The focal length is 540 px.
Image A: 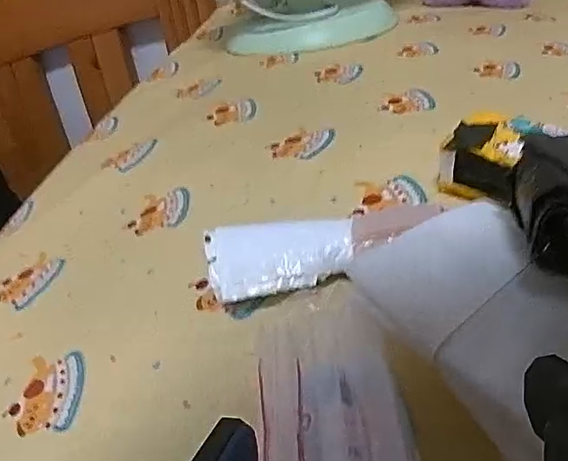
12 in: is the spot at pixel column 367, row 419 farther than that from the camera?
nope

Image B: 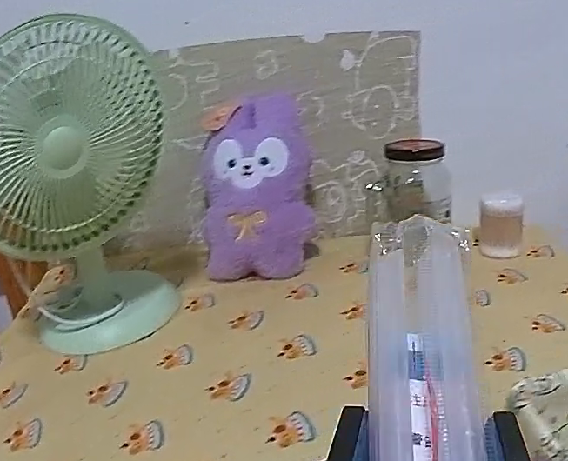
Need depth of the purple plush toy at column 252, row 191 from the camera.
24.5 in

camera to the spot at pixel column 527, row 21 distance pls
25.5 in

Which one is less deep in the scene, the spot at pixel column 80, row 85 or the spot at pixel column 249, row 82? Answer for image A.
the spot at pixel column 249, row 82

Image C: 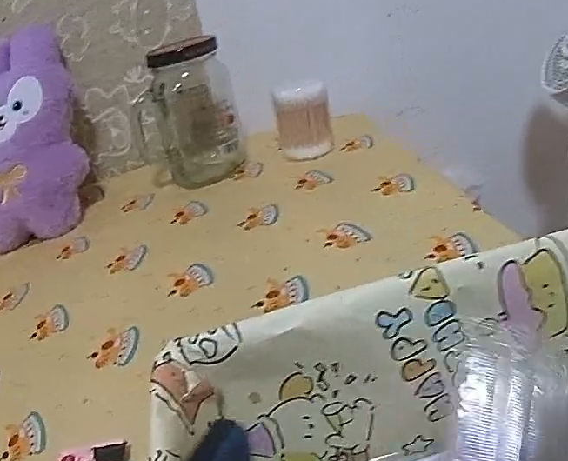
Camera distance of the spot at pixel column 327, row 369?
6.6 in

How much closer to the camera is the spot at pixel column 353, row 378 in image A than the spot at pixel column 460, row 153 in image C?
22.6 in

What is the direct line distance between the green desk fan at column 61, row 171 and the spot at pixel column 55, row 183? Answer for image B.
0.4 in

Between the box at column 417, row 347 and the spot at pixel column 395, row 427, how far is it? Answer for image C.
1.4 in

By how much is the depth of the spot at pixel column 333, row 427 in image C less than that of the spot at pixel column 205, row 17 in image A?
19.4 in

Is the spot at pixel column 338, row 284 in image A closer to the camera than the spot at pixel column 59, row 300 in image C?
yep

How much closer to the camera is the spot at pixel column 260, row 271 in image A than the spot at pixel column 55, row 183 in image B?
9.4 in

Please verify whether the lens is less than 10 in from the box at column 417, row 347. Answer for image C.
yep

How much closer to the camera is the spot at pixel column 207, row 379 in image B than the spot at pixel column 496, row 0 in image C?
7.4 in

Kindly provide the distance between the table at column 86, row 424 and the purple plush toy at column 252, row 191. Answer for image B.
12.7 in

